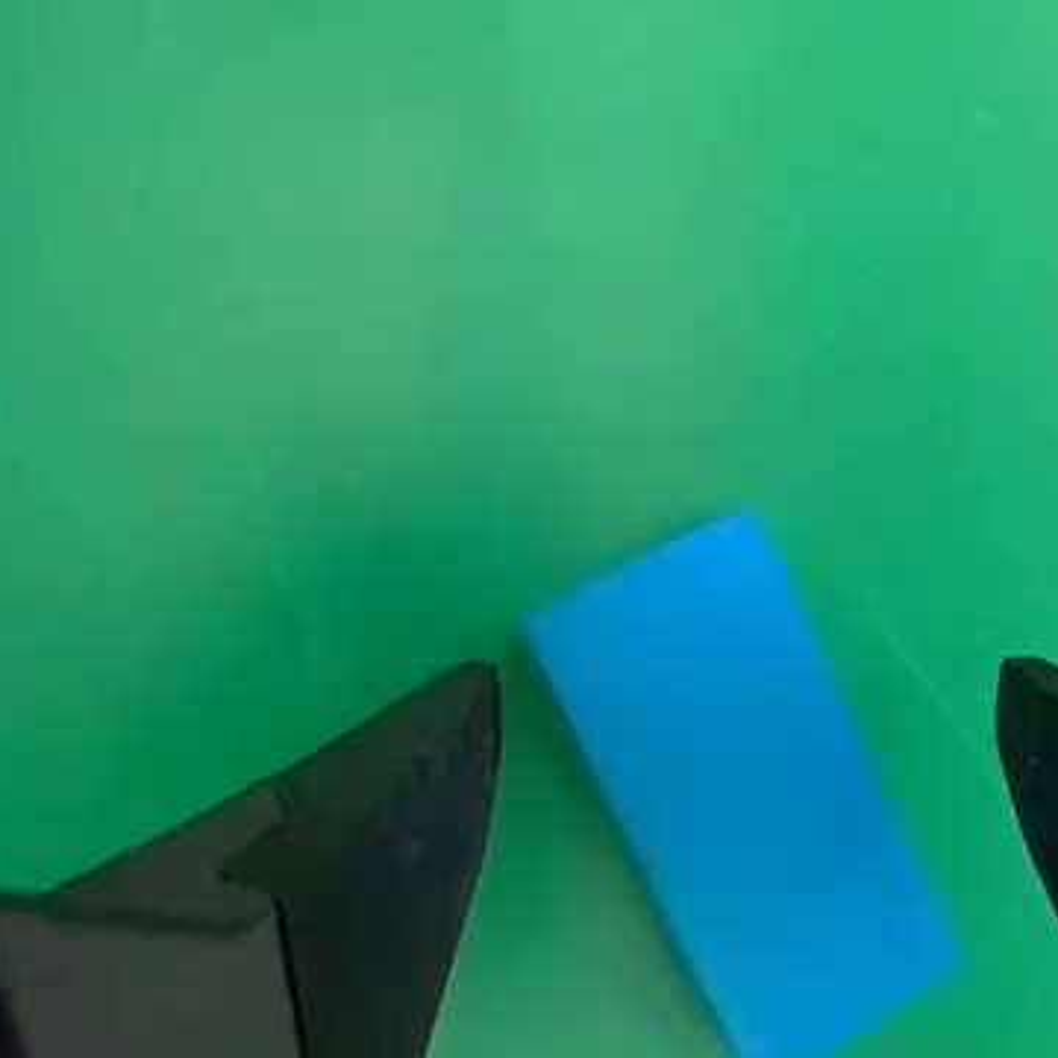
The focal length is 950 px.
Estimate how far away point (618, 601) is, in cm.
10.3
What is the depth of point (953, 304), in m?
0.130
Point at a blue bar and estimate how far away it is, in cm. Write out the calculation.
Location: (736, 777)
Opposite edges: (632, 853), (859, 741)
Span in pixels = sqrt((859 - 632)^2 + (853 - 741)^2) = 253 px
True span: about 2.9 cm
Depth = focal length * true span / span in pixels = 950 * 2.9 / 253 = 10.9 cm
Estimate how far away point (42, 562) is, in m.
0.099
